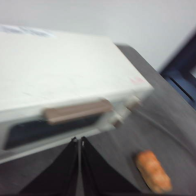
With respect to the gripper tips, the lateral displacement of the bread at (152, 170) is 19.0cm to the right.
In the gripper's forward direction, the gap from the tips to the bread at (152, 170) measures 28.8cm.
